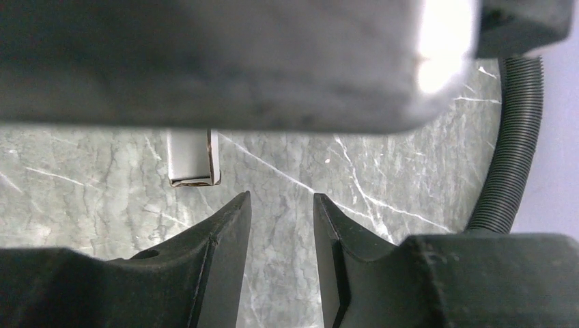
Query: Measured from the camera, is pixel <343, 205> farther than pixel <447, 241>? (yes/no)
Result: yes
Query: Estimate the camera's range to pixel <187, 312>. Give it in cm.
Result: Approximately 6.2 cm.
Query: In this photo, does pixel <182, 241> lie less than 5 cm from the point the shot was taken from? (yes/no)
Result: no
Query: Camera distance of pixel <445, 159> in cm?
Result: It's about 39.3 cm away.
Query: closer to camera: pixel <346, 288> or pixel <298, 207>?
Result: Pixel <346, 288> is the nearer one.
